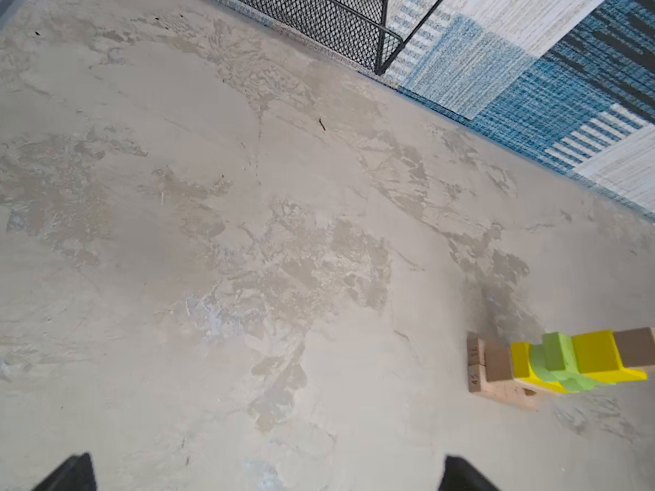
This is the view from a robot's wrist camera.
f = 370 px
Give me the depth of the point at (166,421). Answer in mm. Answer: 255 mm
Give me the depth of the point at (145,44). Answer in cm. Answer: 36.1 cm
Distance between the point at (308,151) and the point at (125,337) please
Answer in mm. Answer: 259 mm
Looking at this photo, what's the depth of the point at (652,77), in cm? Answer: 55.0 cm
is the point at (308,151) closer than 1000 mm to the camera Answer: yep
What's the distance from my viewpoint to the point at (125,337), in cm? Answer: 25.9 cm
